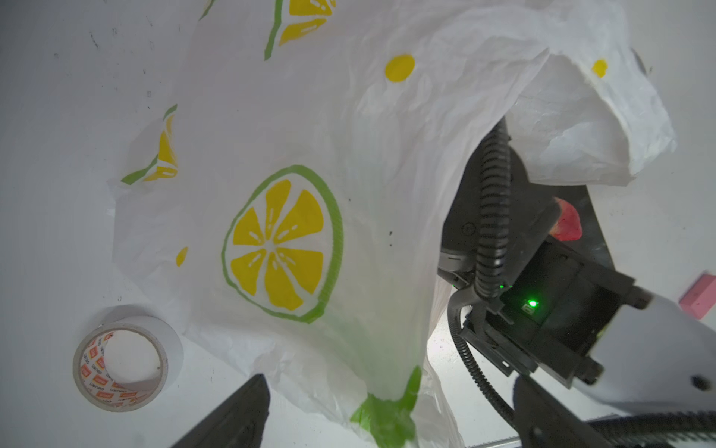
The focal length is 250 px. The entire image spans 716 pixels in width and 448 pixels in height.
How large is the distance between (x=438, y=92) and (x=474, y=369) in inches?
7.13

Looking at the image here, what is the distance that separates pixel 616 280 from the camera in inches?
5.37

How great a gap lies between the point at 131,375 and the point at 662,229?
733 mm

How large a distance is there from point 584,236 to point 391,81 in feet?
1.209

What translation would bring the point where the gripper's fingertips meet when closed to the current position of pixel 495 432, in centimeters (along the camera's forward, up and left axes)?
(25.2, -19.5, -15.9)

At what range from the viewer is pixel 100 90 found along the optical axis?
279 mm

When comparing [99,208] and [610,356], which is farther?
[99,208]

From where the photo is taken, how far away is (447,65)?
95mm

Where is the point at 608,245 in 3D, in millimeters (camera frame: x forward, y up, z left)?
(362, -3, -327)

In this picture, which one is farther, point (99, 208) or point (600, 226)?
point (600, 226)

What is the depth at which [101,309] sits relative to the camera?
28.8 centimetres

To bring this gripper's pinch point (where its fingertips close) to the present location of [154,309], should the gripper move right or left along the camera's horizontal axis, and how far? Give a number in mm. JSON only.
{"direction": "left", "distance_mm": 263}

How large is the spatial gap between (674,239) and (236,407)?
1.882ft

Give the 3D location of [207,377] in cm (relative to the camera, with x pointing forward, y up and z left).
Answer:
(30.4, -15.4, 21.1)

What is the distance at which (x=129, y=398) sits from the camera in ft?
0.922

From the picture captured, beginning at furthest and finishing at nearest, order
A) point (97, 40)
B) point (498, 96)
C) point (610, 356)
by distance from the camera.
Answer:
point (97, 40) > point (610, 356) > point (498, 96)

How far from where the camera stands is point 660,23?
0.368 meters

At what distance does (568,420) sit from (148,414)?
0.426 meters

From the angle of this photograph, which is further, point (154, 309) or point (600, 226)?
point (600, 226)

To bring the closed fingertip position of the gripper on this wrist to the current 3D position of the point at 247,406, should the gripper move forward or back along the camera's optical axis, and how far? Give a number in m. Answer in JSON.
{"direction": "back", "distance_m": 0.018}

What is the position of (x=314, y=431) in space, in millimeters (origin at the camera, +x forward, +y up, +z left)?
(322, -227, 85)

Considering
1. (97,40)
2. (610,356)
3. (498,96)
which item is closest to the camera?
(498,96)

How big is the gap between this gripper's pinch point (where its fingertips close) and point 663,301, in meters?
0.149

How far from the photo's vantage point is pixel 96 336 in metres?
0.270

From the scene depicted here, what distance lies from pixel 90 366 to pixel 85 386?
0.018 m

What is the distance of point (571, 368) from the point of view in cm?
12.8

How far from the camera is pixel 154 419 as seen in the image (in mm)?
299
